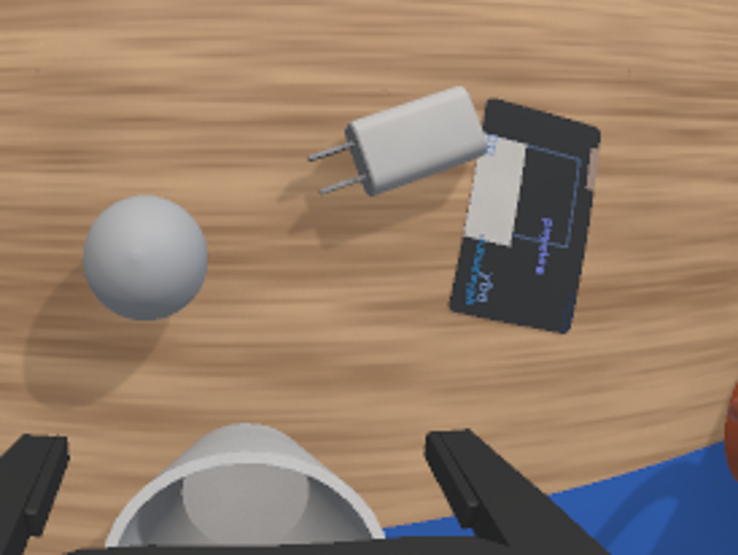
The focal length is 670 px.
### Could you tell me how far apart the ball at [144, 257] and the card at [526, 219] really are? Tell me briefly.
They're about 5.9 inches apart.

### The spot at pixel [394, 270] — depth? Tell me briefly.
10.0 inches or so.

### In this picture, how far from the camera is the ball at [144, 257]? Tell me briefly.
Maybe 7.7 inches.

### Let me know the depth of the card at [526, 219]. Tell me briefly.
Roughly 10.4 inches.

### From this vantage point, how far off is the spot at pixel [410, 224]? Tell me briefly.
10.1 inches or so.

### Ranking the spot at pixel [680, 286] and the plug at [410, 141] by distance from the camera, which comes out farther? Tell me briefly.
I'd go with the spot at pixel [680, 286].

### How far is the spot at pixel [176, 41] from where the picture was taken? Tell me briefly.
Maybe 9.4 inches.

